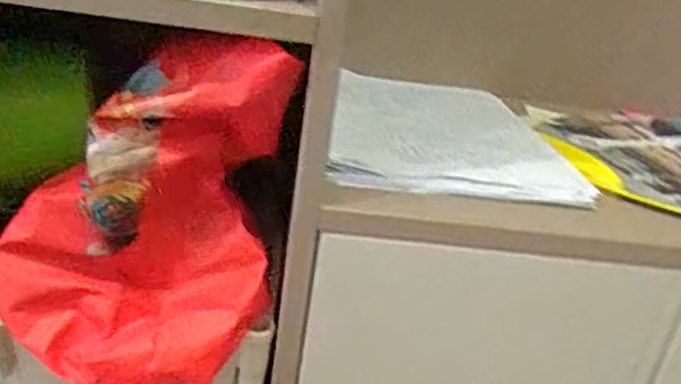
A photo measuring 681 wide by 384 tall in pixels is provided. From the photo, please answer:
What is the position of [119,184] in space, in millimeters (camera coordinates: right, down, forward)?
(-146, -5, 432)

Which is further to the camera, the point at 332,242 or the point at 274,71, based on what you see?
the point at 332,242

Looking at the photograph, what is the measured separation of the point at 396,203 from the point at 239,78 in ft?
0.48

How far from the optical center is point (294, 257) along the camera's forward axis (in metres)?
0.47

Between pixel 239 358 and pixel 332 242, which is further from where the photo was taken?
pixel 239 358

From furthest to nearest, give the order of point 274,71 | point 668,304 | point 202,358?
point 668,304 > point 202,358 > point 274,71

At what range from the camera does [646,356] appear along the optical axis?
1.722ft

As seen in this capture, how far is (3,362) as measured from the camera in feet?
1.65

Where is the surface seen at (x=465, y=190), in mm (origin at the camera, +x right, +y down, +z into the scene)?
(95, -1, 494)

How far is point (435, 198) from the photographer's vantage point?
1.594 ft

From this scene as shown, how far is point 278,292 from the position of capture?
488mm

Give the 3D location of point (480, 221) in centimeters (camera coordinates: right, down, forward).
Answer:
(10.2, 2.2, 47.4)

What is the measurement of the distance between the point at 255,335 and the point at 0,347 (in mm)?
193

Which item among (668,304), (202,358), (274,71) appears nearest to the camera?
(274,71)

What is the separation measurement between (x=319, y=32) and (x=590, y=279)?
0.28 m

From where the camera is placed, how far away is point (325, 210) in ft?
1.47

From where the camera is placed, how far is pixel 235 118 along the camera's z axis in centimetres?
43.5

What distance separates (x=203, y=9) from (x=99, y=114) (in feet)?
0.36

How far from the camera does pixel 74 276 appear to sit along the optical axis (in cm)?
46.3

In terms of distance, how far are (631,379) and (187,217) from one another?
1.246 feet

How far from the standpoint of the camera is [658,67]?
0.94 metres

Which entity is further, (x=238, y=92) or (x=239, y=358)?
(x=239, y=358)

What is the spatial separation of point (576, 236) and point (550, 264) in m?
0.03
